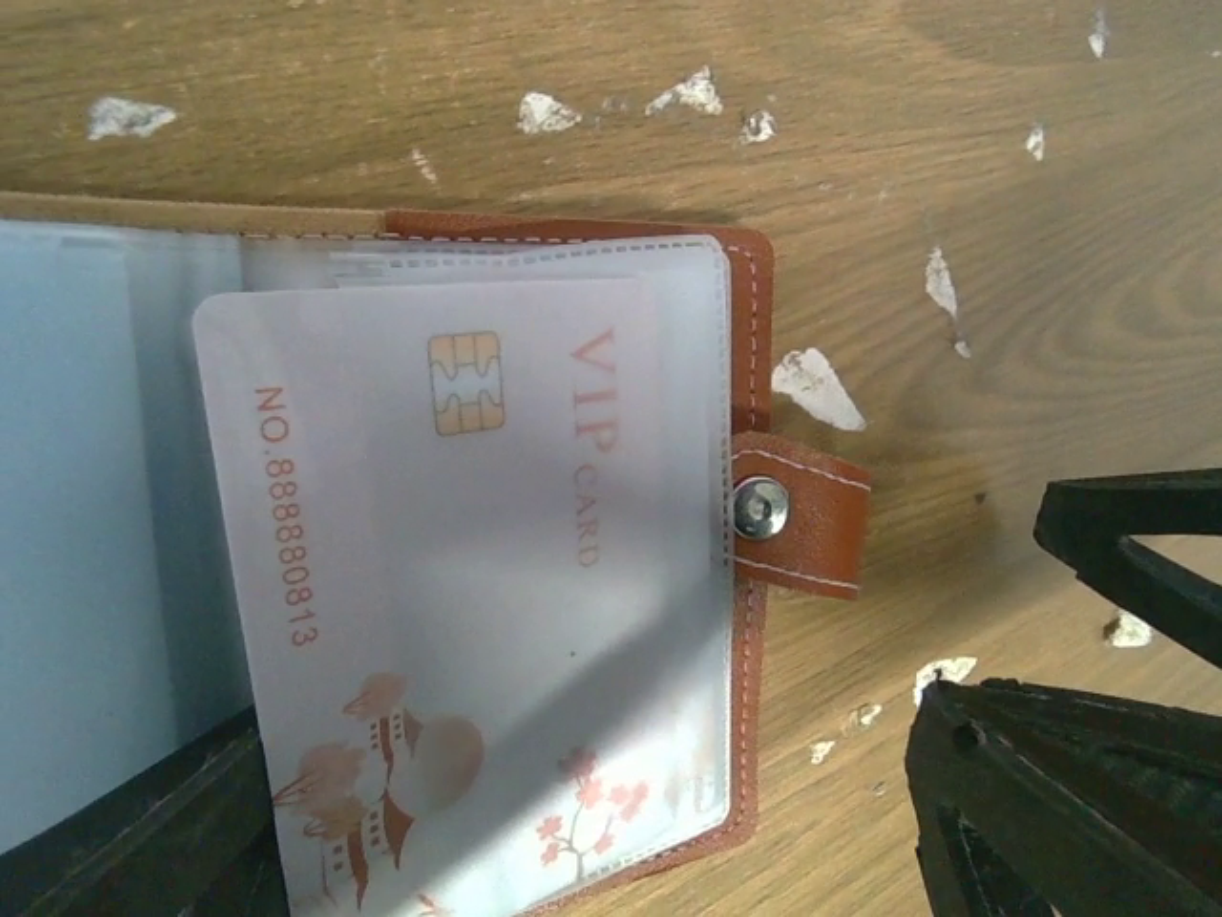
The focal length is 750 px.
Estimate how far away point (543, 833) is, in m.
0.102
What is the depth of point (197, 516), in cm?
8.1
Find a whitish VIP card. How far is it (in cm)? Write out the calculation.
Pixel: (478, 549)
Opposite edges: (243, 623), (722, 550)
Span in the image = √((722 - 243)² + (623 - 550)²) = 485 px
True span ≈ 6.3 cm
Distance = focal length · true span / span in the image = 750 · 6.3 / 485 = 9.7 cm
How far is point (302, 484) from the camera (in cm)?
7.9
